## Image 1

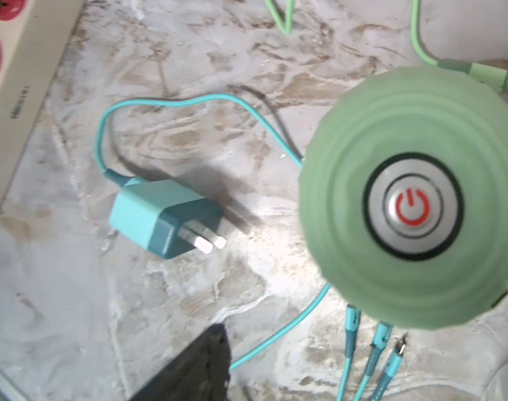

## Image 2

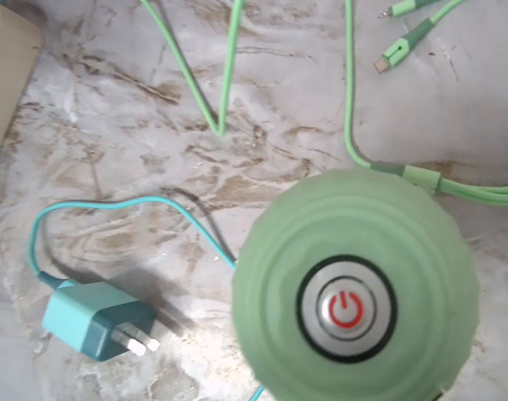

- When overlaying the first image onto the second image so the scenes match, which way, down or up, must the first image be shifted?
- Down.
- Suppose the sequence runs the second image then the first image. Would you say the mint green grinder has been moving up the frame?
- Yes.
